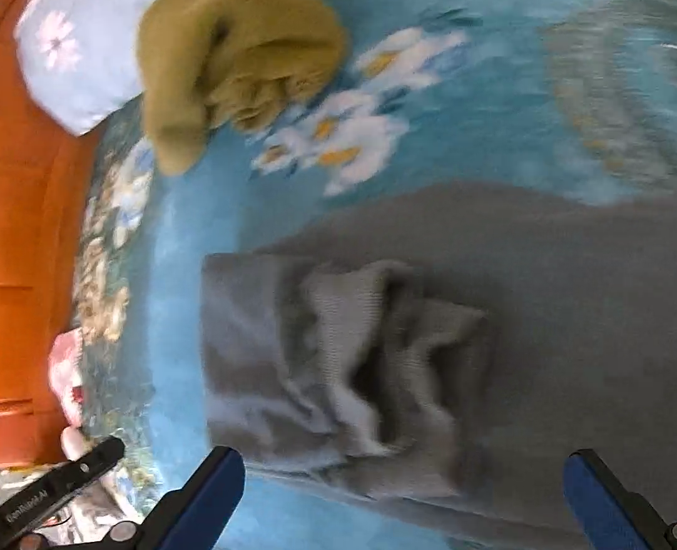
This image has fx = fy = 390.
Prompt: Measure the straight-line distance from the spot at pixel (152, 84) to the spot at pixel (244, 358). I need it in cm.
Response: approx. 29.1 centimeters

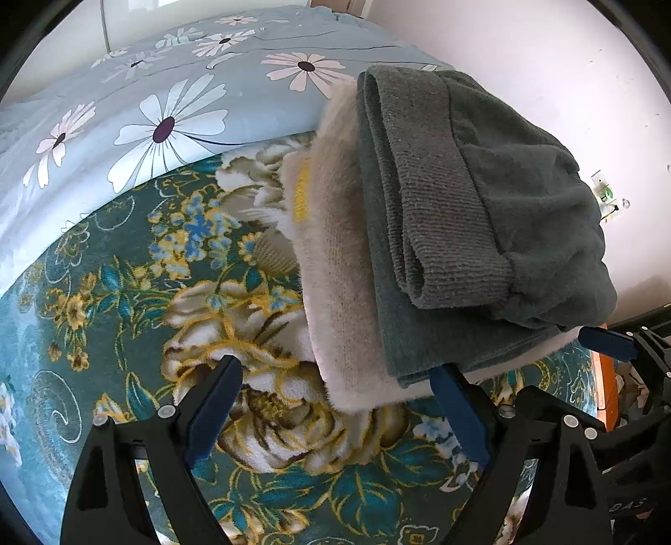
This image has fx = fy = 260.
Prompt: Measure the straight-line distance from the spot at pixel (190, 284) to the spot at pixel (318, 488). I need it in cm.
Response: approx. 24.2 centimeters

